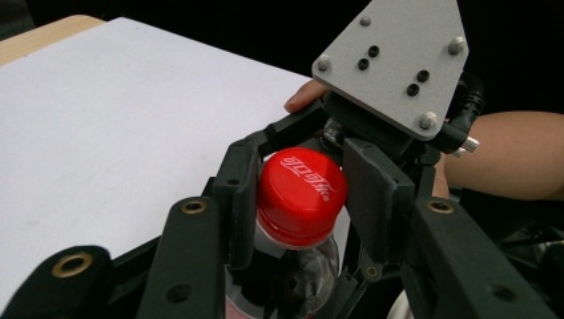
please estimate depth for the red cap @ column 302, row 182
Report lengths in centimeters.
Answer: 10.0
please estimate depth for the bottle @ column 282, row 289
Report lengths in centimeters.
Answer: 12.3
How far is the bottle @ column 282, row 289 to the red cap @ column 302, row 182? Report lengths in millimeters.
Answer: 53
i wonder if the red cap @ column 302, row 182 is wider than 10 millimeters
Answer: yes
